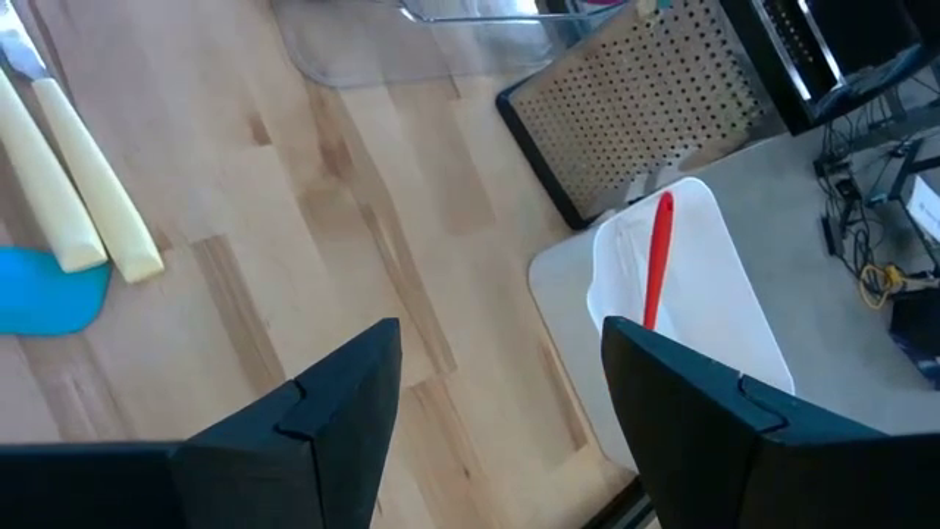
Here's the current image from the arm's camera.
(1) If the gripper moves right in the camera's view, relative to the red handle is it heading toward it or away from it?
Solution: toward it
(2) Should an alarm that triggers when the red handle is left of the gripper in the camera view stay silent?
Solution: yes
